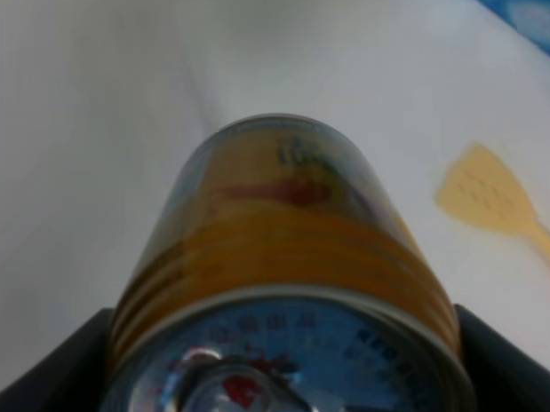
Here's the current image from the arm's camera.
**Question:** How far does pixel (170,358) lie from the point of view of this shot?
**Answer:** 7.9 centimeters.

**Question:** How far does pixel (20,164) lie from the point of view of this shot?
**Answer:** 34.1 centimeters.

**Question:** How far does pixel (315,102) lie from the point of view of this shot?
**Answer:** 35.1 centimeters.

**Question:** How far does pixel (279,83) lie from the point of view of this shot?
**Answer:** 34.9 centimeters.

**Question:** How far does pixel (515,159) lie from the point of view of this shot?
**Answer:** 36.0 centimeters.

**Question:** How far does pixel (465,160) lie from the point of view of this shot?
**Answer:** 35.9 centimeters.

